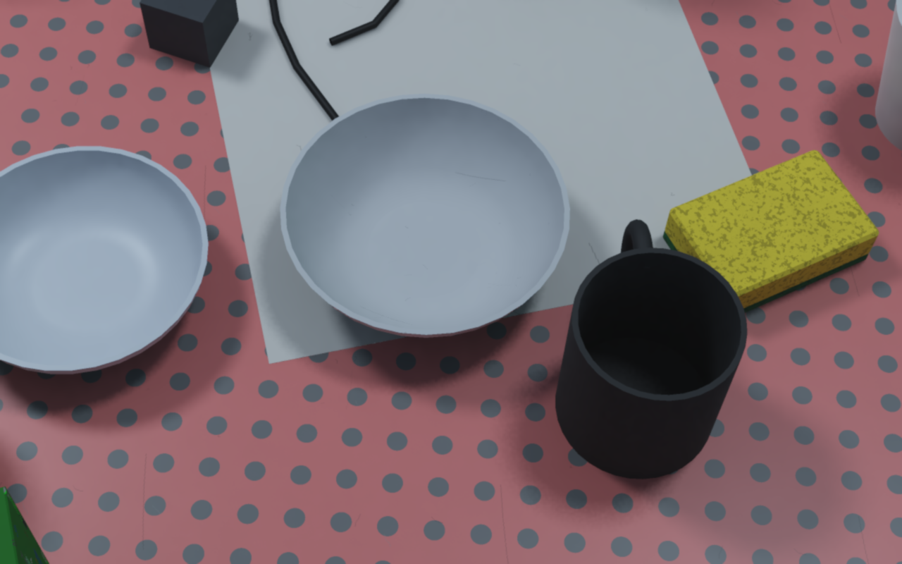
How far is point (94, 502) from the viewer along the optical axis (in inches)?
29.73

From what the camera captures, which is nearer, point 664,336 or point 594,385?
point 594,385

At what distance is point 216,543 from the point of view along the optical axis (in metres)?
0.746

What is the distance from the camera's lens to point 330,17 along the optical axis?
92.6 centimetres

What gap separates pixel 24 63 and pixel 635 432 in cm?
44.1

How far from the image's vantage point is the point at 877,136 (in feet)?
2.920

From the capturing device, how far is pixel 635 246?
2.469 ft

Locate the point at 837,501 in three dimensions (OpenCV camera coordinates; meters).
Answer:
(0.200, 0.113, 0.767)

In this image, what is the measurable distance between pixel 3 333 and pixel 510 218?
28.3cm

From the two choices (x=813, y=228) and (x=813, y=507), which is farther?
(x=813, y=228)

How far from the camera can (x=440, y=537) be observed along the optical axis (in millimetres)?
751

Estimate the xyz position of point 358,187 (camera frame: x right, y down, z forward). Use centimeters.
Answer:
(-5.3, -5.4, 84.6)

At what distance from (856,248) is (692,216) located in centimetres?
9.3

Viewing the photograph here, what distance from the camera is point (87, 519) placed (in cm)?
75.0

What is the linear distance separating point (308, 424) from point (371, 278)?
9.3 centimetres

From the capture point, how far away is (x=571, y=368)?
0.729 m

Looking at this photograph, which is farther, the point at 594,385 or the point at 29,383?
the point at 29,383
